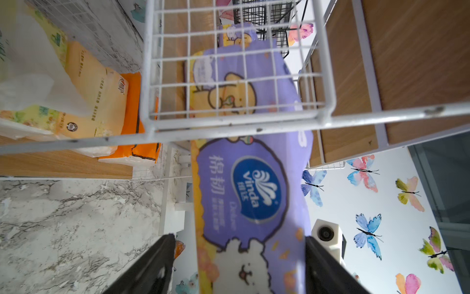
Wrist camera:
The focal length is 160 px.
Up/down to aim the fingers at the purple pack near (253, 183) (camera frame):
up
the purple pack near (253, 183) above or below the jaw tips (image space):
above
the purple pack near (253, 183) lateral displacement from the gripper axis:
0.8 cm right
